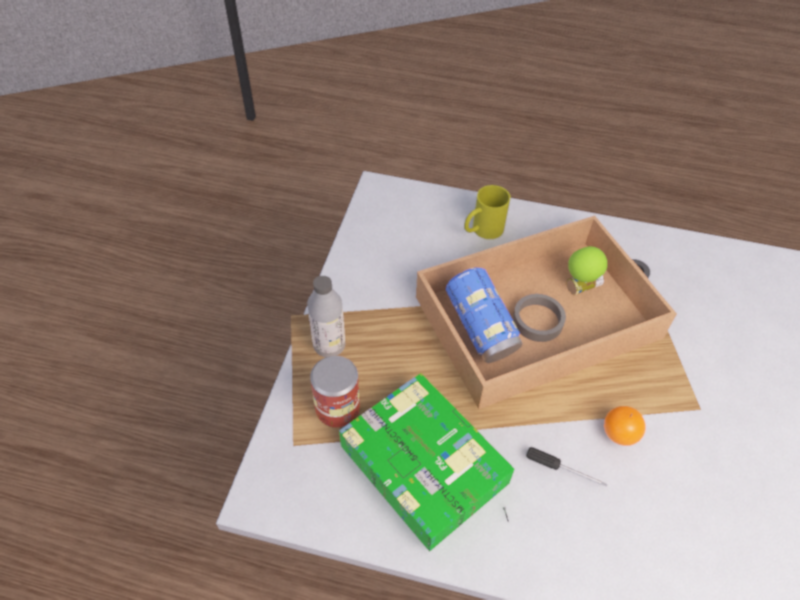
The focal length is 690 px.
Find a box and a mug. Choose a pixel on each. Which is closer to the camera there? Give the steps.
Box: at (426, 460), depth ≈ 104.3 cm
Mug: at (489, 217), depth ≈ 135.6 cm
Compare the depths: 104.3 < 135.6
Closer to the camera: box
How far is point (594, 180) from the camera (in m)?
2.67
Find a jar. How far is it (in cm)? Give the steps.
Pixel: (484, 315)
Edge pixels: (461, 272), (505, 356)
Size in the image = √((505 − 461)² + (356 − 272)²) = 95 px
True size ≈ 16.1 cm
Depth = focal length × true size / size in the image = 690 × 16.1 / 95 = 116.9 cm
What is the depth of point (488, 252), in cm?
128.2
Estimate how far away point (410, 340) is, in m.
1.25
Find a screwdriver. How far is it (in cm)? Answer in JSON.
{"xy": [554, 463], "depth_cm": 108.6}
